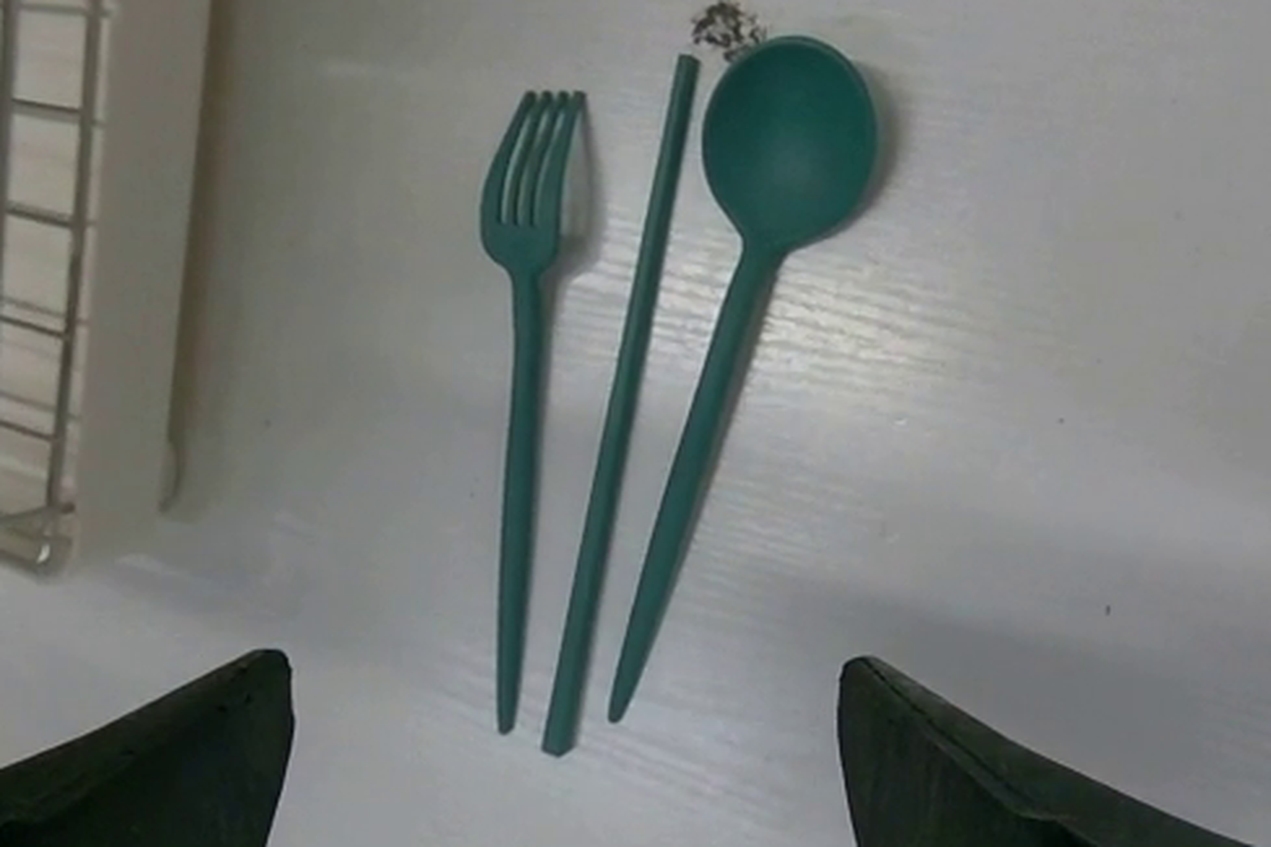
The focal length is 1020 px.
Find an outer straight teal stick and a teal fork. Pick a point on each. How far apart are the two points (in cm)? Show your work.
Outer straight teal stick: at (656, 240), depth ≈ 25.9 cm
Teal fork: at (521, 203), depth ≈ 26.2 cm
Offset across the image ≈ 3.6 cm
Depth offset = 26.2 - 25.9 = 0.3 cm
Total distance = sqrt(offset across the image^2 + depth offset^2) = sqrt(3.6^2 + 0.3^2) = 3.6 cm
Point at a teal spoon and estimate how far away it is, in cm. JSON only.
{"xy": [794, 118], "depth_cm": 22.9}
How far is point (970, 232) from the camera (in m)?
0.230
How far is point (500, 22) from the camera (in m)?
0.270
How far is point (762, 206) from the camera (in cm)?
24.1
